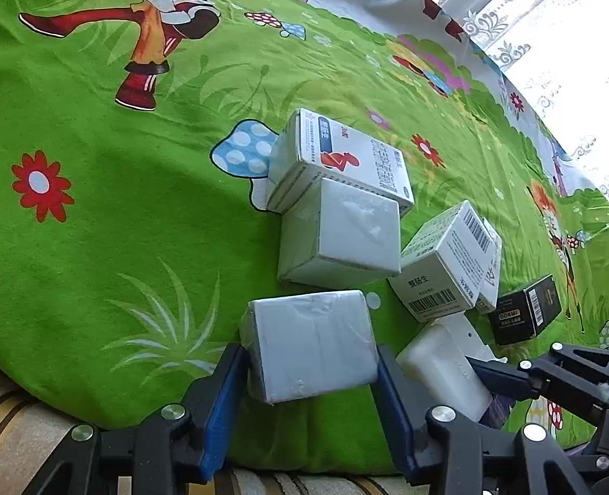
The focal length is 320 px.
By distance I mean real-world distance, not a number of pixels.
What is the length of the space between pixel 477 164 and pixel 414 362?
0.893ft

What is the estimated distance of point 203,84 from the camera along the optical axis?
18.2 centimetres

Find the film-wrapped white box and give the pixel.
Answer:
[312,344]

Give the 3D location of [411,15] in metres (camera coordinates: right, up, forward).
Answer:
(0.173, 0.385, 0.407)

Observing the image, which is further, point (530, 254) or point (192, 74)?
point (530, 254)

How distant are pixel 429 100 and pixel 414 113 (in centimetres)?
6.7

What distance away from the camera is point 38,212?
102mm

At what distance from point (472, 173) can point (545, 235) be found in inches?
7.37

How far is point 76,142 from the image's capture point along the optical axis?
0.12 m

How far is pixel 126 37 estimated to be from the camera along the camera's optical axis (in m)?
0.16

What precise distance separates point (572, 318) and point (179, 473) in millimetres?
503

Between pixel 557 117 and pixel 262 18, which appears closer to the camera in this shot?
pixel 262 18

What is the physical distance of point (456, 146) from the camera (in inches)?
12.33

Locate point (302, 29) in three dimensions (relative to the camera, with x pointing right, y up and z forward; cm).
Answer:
(-0.2, 22.1, 27.2)

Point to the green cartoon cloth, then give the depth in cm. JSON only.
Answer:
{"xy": [77, 218], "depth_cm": 11.6}

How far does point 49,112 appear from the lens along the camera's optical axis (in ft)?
0.36

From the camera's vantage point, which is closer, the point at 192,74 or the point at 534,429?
the point at 534,429

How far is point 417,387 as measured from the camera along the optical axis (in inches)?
3.49

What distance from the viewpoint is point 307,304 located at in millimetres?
104
